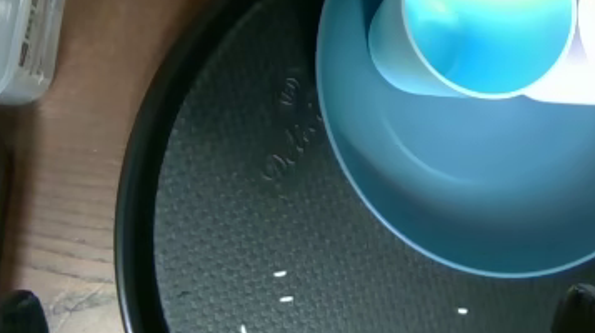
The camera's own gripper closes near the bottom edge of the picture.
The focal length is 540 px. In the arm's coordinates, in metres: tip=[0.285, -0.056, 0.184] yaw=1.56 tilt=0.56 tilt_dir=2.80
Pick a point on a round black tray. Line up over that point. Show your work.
Round black tray: at (240, 208)
Going straight down, the gripper lands at: (227, 214)
Gap right in the image ≈ 0.007 m
Gap up in the image ≈ 0.002 m
Image right, in the arm's axes = (cos(yaw), sin(yaw)) = (cos(1.56), sin(1.56)) = (0.011, 1.000)
Image up, in the arm's axes = (-sin(yaw), cos(yaw)) = (-1.000, 0.011)
Move = gap right * image right + gap up * image up = 0.007 * (0.011, 1.000) + 0.002 * (-1.000, 0.011) = (-0.002, 0.007) m
Goal = tip + move = (0.285, -0.056) + (-0.002, 0.007) = (0.283, -0.049) m
Distance to move = sqrt((-0.002)^2 + 0.007^2) = 0.007 m
Lined up before the move (within 0.02 m)? 0.007 < 0.02, so yes
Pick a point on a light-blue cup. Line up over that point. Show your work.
Light-blue cup: at (474, 22)
Going straight down, the gripper lands at: (227, 214)
Gap right in the image ≈ 0.116 m
Gap up in the image ≈ 0.097 m
Image right, in the arm's axes = (cos(yaw), sin(yaw)) = (cos(1.56), sin(1.56)) = (0.011, 1.000)
Image up, in the arm's axes = (-sin(yaw), cos(yaw)) = (-1.000, 0.011)
Move = gap right * image right + gap up * image up = 0.116 * (0.011, 1.000) + 0.097 * (-1.000, 0.011) = (-0.096, 0.117) m
Goal = tip + move = (0.285, -0.056) + (-0.096, 0.117) = (0.189, 0.061) m
Distance to move = sqrt((-0.096)^2 + 0.117^2) = 0.151 m
Lined up before the move (within 0.02 m)? 0.151 >= 0.02, so no
